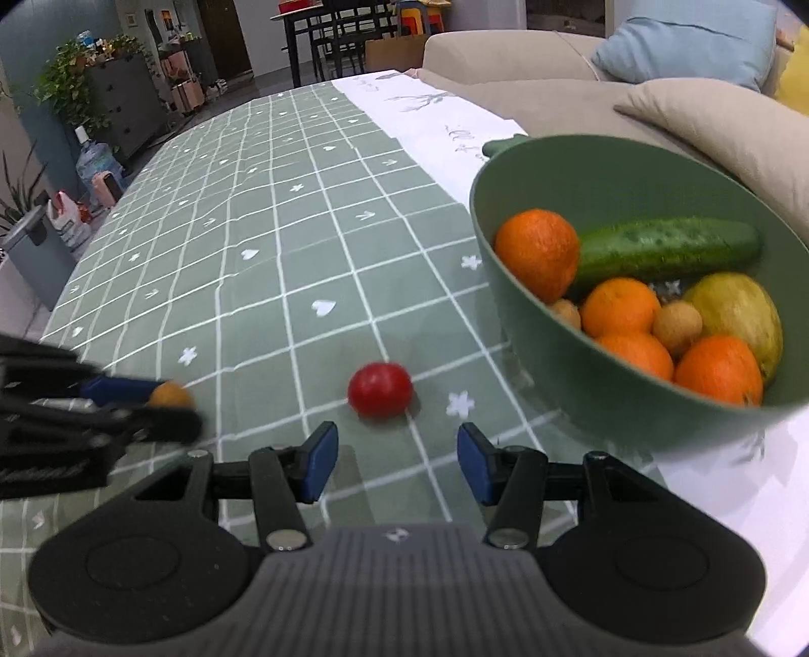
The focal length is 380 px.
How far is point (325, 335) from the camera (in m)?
0.219
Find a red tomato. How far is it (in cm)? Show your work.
Position in the image: (379, 389)
Endpoints: (347, 392), (414, 392)
Size in pixels = 414 − 347 = 67 px
Physical size ≈ 3.0 cm
Distance = focal length × physical size ÷ size in pixels = 380 × 3.0 ÷ 67 = 17.0 cm
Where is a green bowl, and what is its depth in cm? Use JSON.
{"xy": [627, 404], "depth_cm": 9.8}
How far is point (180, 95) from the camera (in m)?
3.048
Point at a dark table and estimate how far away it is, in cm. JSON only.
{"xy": [293, 50], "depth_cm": 227.8}
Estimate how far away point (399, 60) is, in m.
1.920
